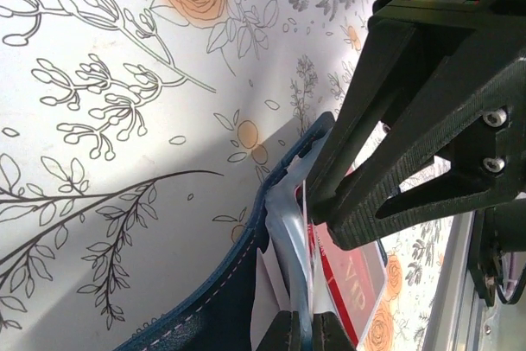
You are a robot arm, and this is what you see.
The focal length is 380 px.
After a quarter turn to the left, which edge would the red credit card located at (x=358, y=277) be closer to, the bottom or top?
Answer: top
A crop window starts centred on the image; to move it farther from the red credit card located at (x=358, y=277), should it slide left or right?
Answer: left
